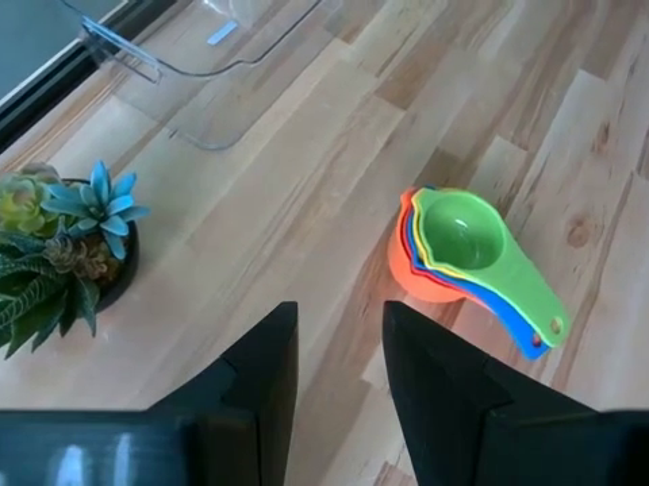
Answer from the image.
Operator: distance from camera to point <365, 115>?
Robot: 44 cm
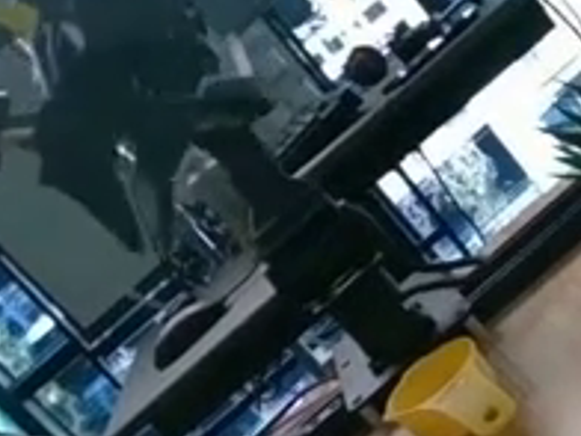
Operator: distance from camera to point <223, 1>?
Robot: 146 cm
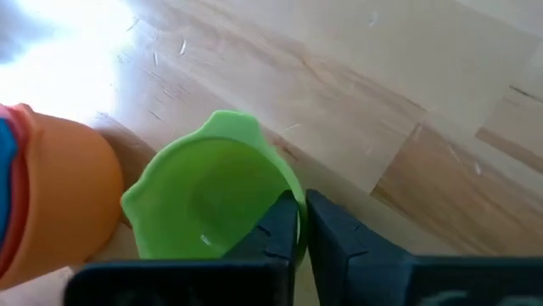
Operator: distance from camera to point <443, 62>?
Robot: 12 cm
